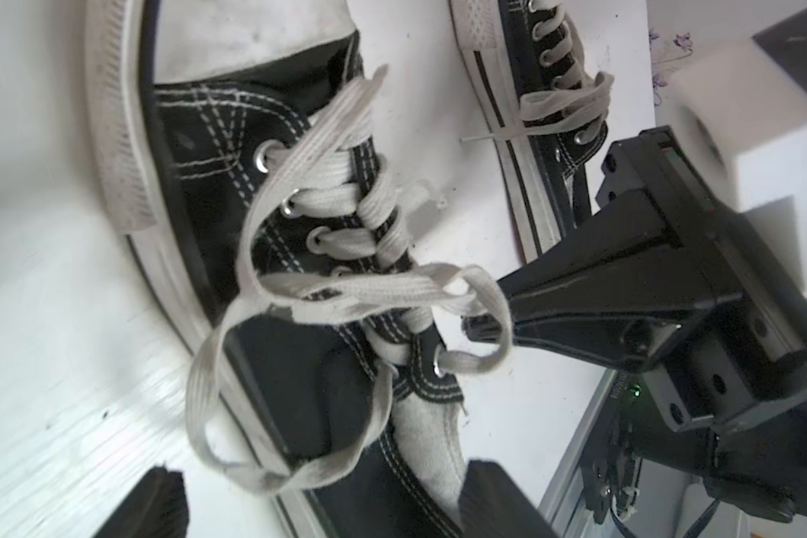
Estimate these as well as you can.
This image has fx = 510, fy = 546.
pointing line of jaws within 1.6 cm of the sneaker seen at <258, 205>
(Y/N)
N
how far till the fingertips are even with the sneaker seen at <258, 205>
Something like 5.8 cm.
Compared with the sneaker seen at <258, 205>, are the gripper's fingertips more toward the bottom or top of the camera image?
The gripper's fingertips are nearer the bottom of the camera image than the sneaker seen at <258, 205>.
